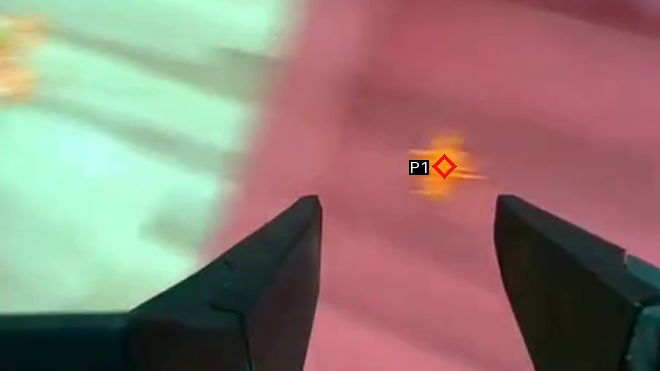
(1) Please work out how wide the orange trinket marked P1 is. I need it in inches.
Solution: Looks like 1.1 inches.
